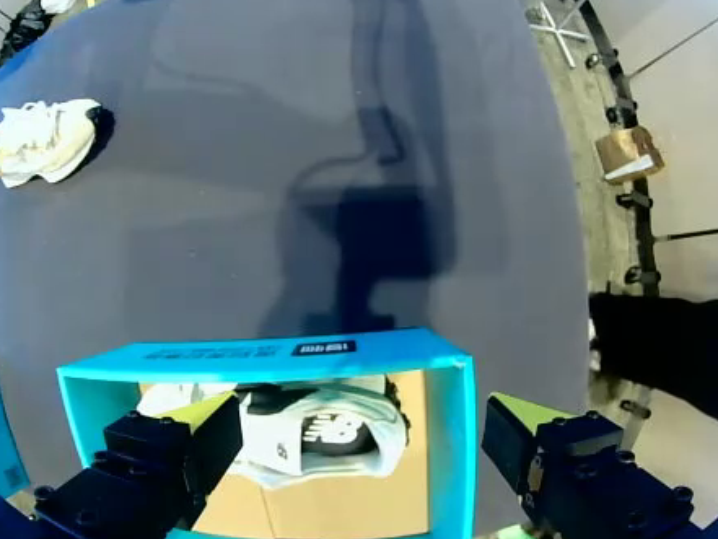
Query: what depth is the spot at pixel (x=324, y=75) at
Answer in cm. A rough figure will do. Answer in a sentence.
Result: From where the picture was taken, the spot at pixel (x=324, y=75) is about 38 cm away.
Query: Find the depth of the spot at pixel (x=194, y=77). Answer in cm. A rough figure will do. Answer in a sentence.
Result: From the look of it, the spot at pixel (x=194, y=77) is 38 cm from the camera.
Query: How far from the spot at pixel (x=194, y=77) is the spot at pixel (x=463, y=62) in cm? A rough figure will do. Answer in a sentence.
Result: The distance of the spot at pixel (x=463, y=62) from the spot at pixel (x=194, y=77) is about 37 cm.
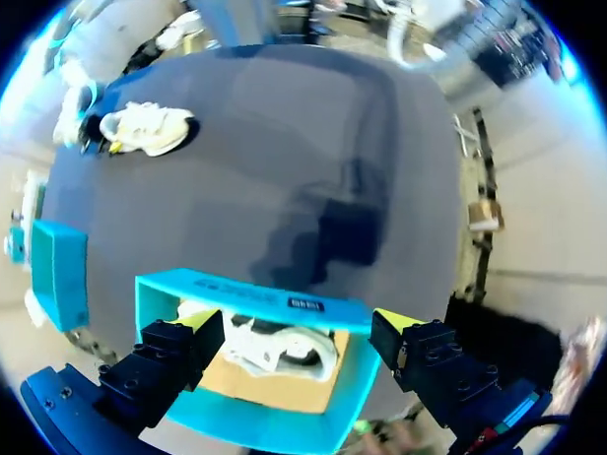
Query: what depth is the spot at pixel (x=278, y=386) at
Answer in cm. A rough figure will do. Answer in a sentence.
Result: From where the picture was taken, the spot at pixel (x=278, y=386) is about 35 cm away.
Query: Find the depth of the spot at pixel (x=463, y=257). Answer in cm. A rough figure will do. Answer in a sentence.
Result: From the look of it, the spot at pixel (x=463, y=257) is 118 cm from the camera.
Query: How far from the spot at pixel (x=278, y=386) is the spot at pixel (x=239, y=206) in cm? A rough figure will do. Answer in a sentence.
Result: The distance of the spot at pixel (x=239, y=206) from the spot at pixel (x=278, y=386) is about 39 cm.
